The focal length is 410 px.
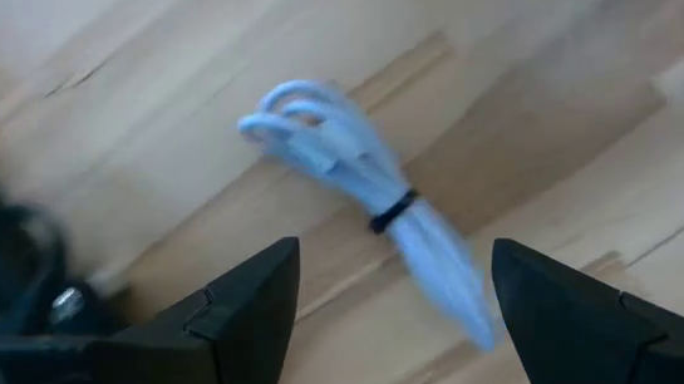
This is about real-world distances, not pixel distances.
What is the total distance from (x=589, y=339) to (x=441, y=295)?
2.89 inches

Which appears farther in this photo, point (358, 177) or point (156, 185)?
point (156, 185)

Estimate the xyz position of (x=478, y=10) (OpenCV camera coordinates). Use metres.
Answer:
(0.047, -0.062, 0.136)

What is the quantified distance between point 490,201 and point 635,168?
0.173ft

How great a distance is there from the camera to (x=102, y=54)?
0.151 metres

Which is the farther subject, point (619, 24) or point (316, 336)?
point (316, 336)

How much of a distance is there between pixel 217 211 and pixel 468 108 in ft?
0.332

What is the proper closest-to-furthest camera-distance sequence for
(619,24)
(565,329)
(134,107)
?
(565,329), (619,24), (134,107)

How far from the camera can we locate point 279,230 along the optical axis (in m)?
0.157

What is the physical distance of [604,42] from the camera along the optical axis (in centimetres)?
13.4

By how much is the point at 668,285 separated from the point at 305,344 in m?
0.142

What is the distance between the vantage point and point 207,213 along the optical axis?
15.9 cm

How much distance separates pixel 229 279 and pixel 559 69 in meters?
0.128

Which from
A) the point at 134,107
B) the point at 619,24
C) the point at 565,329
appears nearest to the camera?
the point at 565,329

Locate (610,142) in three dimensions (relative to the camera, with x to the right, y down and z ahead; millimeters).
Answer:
(96, -18, 140)

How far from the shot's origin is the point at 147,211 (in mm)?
161

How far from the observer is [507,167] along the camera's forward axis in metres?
0.145

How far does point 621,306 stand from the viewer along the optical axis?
6.4 cm

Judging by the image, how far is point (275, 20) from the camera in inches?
5.63

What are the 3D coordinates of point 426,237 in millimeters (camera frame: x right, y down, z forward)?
(28, 15, 135)

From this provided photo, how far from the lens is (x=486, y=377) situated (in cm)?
16.2

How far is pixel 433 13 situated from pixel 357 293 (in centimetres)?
10.7
